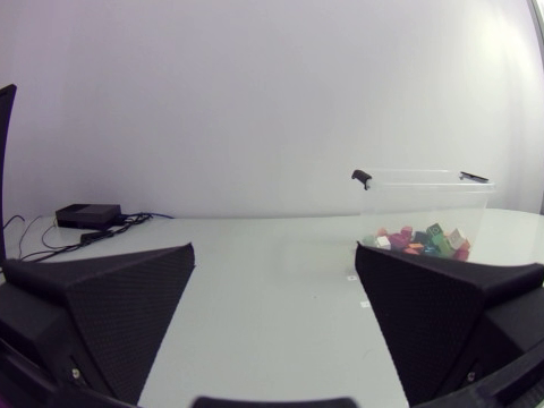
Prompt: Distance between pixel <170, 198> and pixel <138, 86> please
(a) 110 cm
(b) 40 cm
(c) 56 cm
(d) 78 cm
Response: (b) 40 cm

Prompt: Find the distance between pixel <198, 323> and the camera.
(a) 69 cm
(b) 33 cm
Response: (b) 33 cm

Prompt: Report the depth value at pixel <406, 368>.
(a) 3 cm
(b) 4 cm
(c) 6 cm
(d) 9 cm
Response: (c) 6 cm

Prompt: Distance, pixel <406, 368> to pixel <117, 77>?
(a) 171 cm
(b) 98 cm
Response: (b) 98 cm

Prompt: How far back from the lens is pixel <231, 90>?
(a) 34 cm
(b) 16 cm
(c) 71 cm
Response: (c) 71 cm

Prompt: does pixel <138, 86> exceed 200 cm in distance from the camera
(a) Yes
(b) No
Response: (b) No

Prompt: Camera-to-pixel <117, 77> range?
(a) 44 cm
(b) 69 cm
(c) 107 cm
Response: (b) 69 cm

